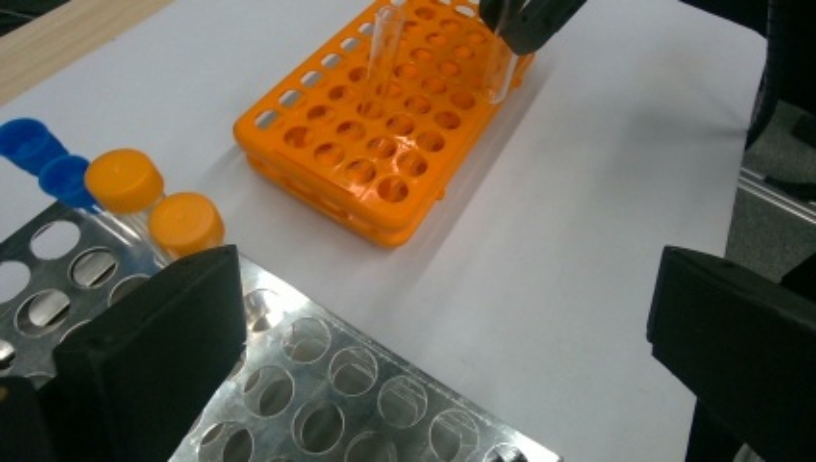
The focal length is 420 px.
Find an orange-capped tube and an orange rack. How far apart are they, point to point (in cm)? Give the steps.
Orange-capped tube: pixel (187, 231), depth ≈ 13.0 cm
Orange rack: pixel (366, 166), depth ≈ 25.1 cm
Offset across the image ≈ 5.9 cm
Depth offset = 25.1 - 13.0 = 12.1 cm
Distance = √(offset across the image² + depth offset²) = √(5.9² + 12.1²) = 13.5 cm
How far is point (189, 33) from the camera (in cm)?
35.5
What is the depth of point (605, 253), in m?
0.29
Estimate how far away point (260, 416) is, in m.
0.16
